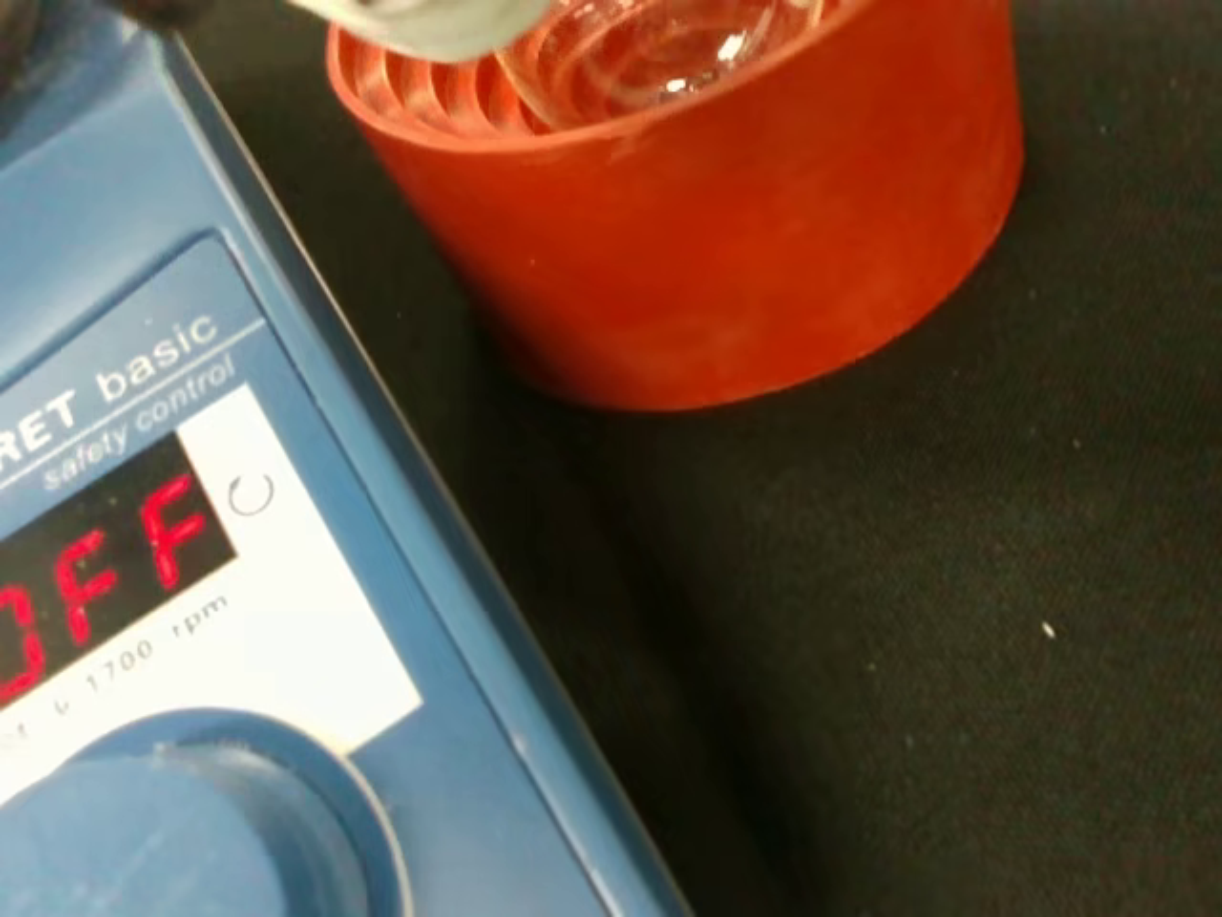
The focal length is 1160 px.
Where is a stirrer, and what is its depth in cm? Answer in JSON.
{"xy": [172, 648], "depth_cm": 10.9}
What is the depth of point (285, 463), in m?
0.115
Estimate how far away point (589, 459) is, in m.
0.169
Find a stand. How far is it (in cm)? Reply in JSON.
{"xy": [766, 232], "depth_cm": 14.3}
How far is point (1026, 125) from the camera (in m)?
0.181
